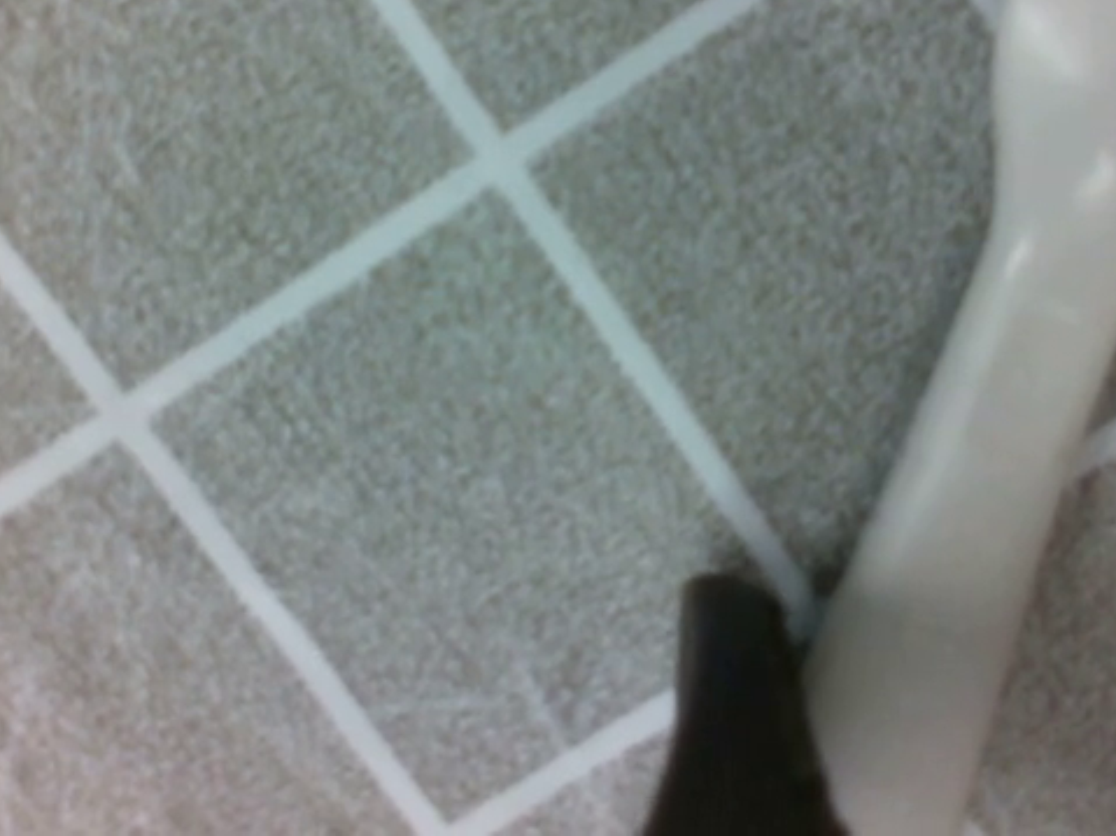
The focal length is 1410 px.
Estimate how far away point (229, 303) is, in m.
0.12
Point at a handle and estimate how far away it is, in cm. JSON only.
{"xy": [912, 655], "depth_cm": 11.4}
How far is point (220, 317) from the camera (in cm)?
11.8
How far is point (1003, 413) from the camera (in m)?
0.11
